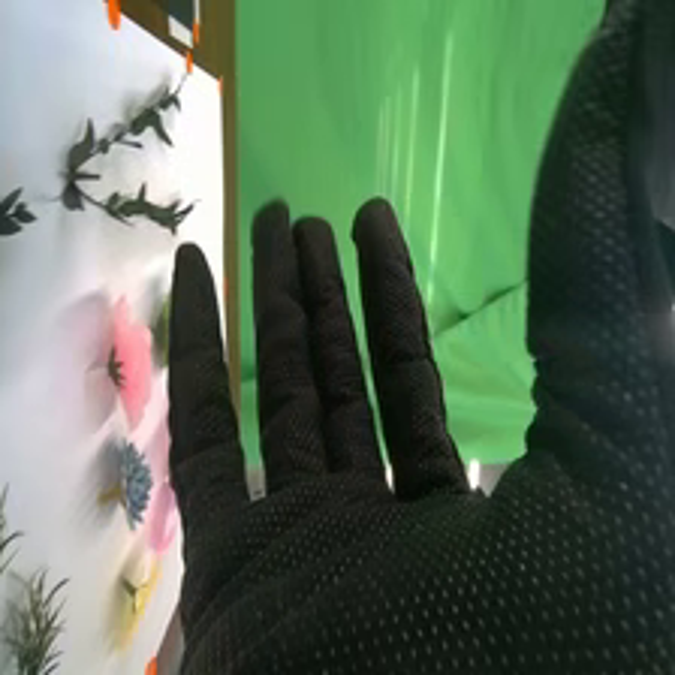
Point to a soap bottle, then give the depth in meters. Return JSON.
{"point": null, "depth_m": null}
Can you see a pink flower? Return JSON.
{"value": true}
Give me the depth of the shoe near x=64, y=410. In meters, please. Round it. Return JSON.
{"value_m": null}
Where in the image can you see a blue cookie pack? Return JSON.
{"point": null}
